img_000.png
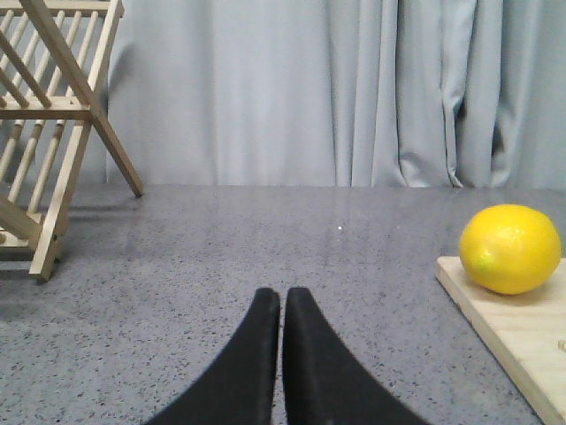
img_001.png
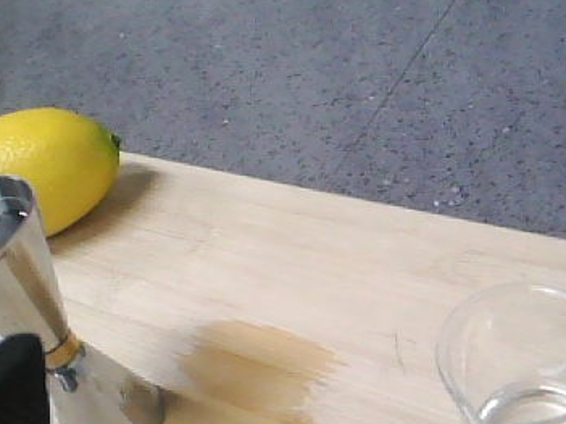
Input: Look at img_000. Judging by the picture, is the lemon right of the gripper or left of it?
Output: Right
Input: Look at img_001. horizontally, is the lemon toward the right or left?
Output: Left
